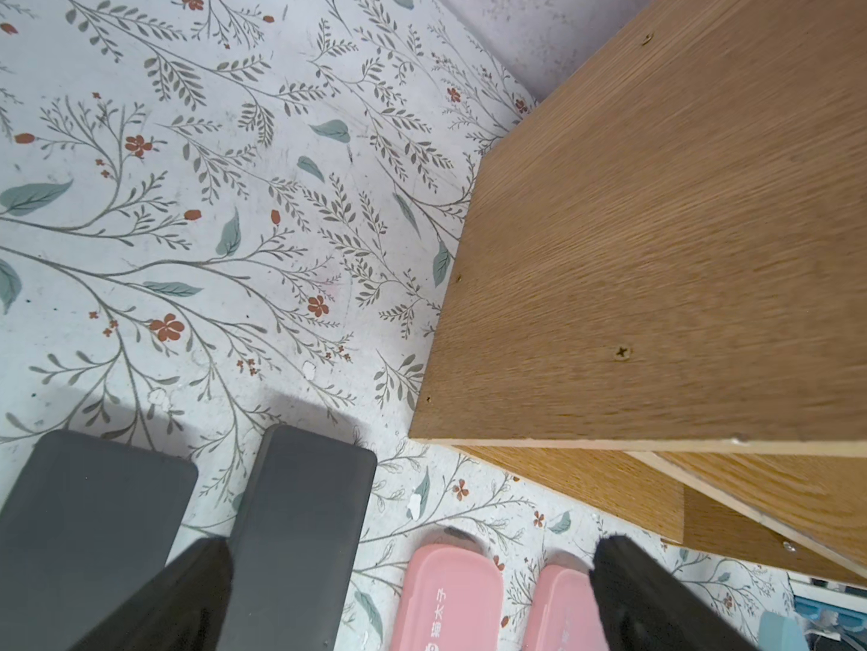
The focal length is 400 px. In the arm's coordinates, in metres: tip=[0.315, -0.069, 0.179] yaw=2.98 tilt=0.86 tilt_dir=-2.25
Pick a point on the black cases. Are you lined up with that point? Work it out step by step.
Black cases: pixel (298, 533)
Going straight down, the gripper lands at: (288, 492)
Gap right in the picture ~ 0.006 m
Gap up in the picture ~ -0.020 m
Picture right, in the arm's axes = (cos(yaw), sin(yaw)) = (cos(2.98), sin(2.98)) = (-0.987, 0.161)
Picture up, in the arm's axes = (-sin(yaw), cos(yaw)) = (-0.161, -0.987)
Move = gap right * picture right + gap up * picture up = 0.006 * (-0.987, 0.161) + (-0.020) * (-0.161, -0.987) = (-0.003, 0.021) m
New position = tip + move = (0.315, -0.069) + (-0.003, 0.021) = (0.312, -0.048) m
Length of the move = sqrt((-0.003)**2 + 0.021**2) = 0.021 m
Lined up (within 0.02 m)? 0.021 >= 0.02, so no
